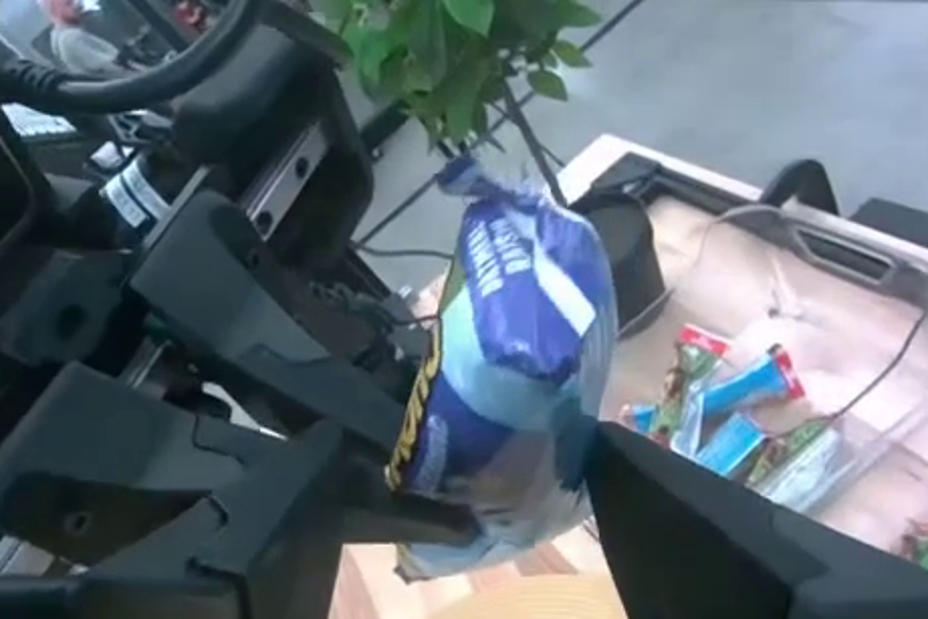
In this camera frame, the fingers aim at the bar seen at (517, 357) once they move up.
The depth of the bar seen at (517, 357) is 0.084 metres.
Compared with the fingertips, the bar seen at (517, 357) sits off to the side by 0.004 metres right.
